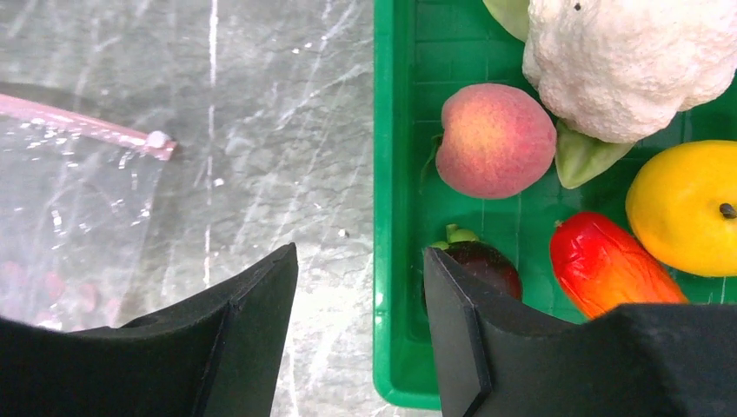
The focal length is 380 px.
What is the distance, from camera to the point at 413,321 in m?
0.293

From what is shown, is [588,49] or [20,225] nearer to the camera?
[588,49]

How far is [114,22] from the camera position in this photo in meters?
0.310

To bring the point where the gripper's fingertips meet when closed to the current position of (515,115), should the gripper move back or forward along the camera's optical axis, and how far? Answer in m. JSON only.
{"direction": "forward", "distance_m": 0.056}

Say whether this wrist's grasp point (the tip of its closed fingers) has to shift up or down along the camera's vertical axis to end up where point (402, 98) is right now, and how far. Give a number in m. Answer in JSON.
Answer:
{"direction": "up", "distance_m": 0.092}

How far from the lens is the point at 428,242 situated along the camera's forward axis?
0.284 m

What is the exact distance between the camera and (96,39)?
31.4cm

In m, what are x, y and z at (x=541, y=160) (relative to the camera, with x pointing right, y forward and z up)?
(0.094, 0.212, 0.026)

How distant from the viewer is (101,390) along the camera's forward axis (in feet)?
0.159

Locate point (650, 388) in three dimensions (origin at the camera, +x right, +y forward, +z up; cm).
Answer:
(2.4, 3.3, -1.6)

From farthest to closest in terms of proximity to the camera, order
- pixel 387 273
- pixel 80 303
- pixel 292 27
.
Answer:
pixel 80 303
pixel 292 27
pixel 387 273

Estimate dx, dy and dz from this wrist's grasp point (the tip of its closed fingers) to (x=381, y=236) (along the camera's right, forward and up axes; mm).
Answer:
(9, 79, 1)

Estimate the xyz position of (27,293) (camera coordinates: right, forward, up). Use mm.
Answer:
(-330, 354, -82)

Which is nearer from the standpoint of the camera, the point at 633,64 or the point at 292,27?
the point at 633,64

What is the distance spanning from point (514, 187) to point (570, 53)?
0.077 m

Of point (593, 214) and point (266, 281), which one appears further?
point (593, 214)

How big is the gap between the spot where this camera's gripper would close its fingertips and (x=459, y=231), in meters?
0.121

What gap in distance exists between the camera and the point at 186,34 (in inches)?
11.86

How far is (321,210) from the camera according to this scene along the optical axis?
298 mm

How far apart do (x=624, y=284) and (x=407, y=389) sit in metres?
0.146

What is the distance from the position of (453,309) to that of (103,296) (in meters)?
0.368

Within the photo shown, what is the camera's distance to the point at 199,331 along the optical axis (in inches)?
2.70

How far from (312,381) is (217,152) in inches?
8.12

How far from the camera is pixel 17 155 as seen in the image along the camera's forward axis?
339 mm

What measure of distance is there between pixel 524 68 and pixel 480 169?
8.4cm

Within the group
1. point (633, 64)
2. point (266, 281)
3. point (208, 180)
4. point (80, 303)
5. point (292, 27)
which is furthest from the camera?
point (80, 303)

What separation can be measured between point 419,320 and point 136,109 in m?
0.291
